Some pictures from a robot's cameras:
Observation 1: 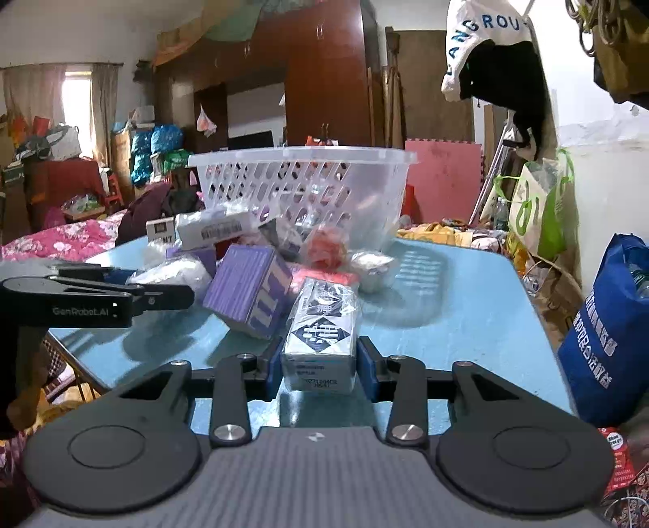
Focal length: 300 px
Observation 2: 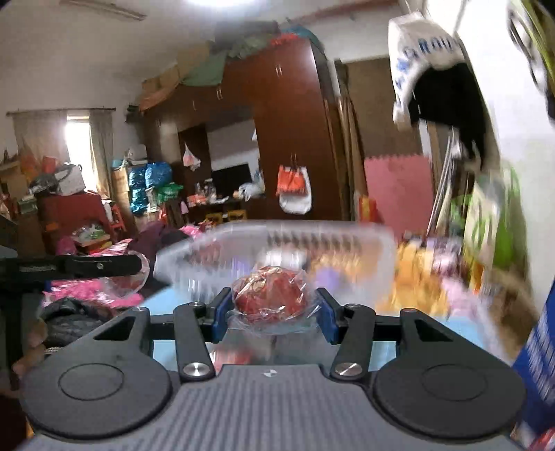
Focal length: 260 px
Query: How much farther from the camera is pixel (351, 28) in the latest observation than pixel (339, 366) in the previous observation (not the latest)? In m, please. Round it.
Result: 2.1 metres.
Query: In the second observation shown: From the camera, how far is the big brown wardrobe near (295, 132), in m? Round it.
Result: 2.4 metres.
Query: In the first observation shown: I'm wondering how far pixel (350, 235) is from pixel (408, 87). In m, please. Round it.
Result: 2.8 metres.
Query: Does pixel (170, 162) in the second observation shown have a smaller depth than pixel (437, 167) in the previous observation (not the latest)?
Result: No.
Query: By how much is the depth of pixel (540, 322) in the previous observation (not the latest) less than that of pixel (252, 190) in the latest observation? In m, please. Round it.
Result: 2.6 metres.
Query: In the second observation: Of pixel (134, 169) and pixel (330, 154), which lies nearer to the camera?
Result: Pixel (330, 154).
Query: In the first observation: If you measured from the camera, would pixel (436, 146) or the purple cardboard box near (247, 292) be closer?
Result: The purple cardboard box near (247, 292).
